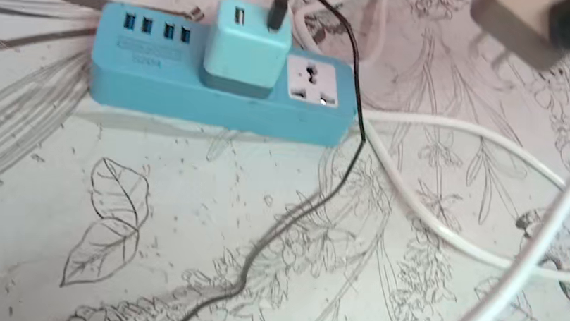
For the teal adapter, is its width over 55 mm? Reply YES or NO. NO
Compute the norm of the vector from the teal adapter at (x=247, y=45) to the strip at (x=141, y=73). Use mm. 62
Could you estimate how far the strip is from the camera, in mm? 259
